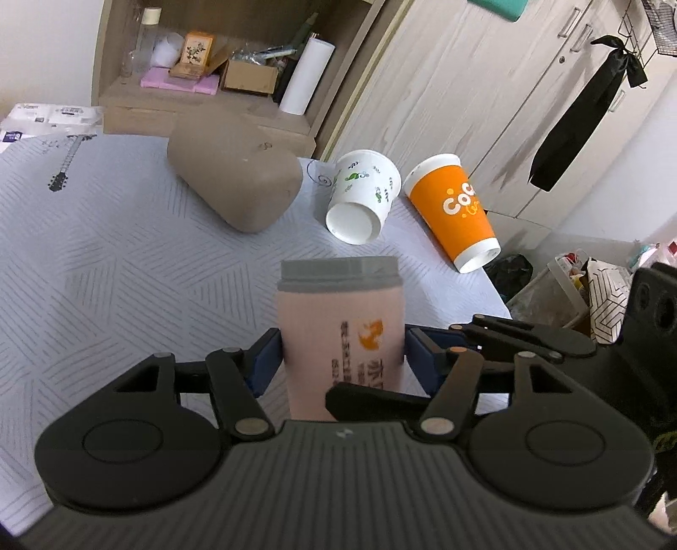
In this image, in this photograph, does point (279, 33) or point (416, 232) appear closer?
point (416, 232)

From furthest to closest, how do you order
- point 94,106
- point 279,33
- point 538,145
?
point 538,145 → point 279,33 → point 94,106

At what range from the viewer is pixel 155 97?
48.4 cm

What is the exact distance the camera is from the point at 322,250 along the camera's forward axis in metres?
0.282

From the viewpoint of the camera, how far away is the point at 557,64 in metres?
0.508

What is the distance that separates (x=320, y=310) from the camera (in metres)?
0.116

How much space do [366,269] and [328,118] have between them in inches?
22.31

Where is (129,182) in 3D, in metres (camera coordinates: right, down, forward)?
(-0.187, -0.067, 0.227)

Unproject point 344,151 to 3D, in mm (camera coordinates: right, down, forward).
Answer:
(4, -219, 618)

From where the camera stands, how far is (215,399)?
7.0 centimetres

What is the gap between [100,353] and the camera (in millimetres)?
140

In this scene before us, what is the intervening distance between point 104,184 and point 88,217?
0.041 metres

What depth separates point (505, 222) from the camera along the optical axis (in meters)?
1.012

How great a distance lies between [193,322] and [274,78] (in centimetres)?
61.6

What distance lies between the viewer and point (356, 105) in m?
0.540

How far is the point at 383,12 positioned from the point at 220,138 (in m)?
0.457

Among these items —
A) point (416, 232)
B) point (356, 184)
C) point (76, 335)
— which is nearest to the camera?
point (76, 335)

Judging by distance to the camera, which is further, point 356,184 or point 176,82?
point 176,82

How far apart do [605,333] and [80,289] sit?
2.613ft

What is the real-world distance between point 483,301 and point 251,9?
2.635 ft

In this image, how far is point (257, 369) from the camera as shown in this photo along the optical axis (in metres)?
0.100

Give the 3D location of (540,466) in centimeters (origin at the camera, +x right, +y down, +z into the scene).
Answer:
(3.8, 3.9, 4.2)

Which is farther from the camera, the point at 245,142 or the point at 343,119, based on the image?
the point at 343,119
